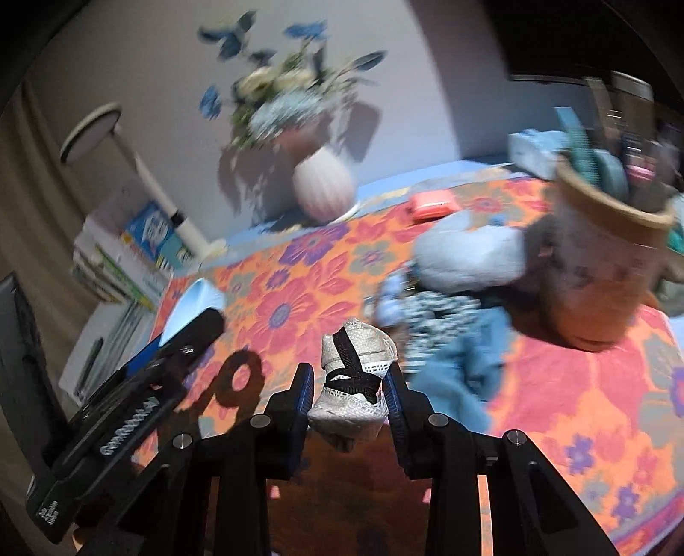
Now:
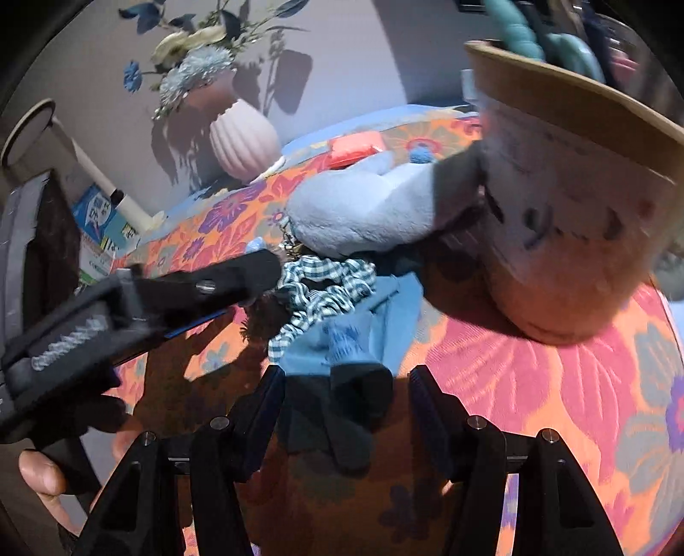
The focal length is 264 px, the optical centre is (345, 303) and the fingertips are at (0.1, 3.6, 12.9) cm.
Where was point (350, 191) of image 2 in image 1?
[467, 248]
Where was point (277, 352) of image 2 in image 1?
[419, 363]
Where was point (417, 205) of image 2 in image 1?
[512, 260]
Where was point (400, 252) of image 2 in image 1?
[488, 292]
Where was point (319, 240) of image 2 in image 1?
[440, 281]
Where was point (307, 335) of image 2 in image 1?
[444, 349]
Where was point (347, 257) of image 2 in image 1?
[455, 294]
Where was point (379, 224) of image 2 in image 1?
[488, 272]
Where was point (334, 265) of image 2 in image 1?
[447, 300]
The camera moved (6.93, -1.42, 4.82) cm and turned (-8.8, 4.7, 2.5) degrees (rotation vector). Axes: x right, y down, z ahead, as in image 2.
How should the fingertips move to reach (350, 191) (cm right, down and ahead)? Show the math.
Same point in image 1: (467, 248)
Lens distortion: too large to triangulate
Depth by eye ≈ 13.0 cm
Right of the camera ≈ 0.3 cm
Down from the camera ≈ -5.9 cm
From the fingertips = (right, down, depth) − fingertips = (0.3, -5.9, 13.0) − (0.1, 3.6, 12.9) = (0.2, -9.5, 0.1) cm
If I closed now, would that point be between the fingertips? no
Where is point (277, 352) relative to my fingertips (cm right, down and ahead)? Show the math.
Same point in image 1: (419, 363)
Lens distortion: small
Without the rotation = (419, 363) rotated by (8.8, -4.7, -2.5) degrees = (396, 318)
Disparity in x = 396 − 277 = 119 px
Pixels from centre = 396 − 345 = 51 px
Depth = (focal length × move right − pixels from centre × move ahead) / disparity = (264 × 6.93 − 51 × 4.82) / 119 = (1829.52 − 245.82) / 119 = 1583.7 / 119 = 13.3 cm
Right of the camera ≈ -3.6 cm
Down from the camera ≈ 2.6 cm
From the fingertips = (right, down, depth) − fingertips = (-3.6, 2.6, 13.3) − (0.1, 3.6, 12.9) = (-3.7, -1.0, 0.4) cm
If I closed now, would that point be between the fingertips? maybe
